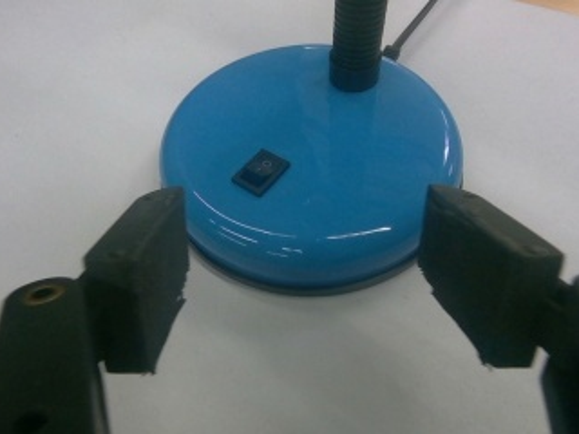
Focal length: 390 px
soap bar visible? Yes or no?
no
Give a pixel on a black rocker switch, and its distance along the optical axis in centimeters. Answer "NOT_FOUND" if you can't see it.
(261,170), 16.3 cm
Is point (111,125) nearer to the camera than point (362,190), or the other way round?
point (362,190)
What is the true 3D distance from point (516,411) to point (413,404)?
3.4 cm
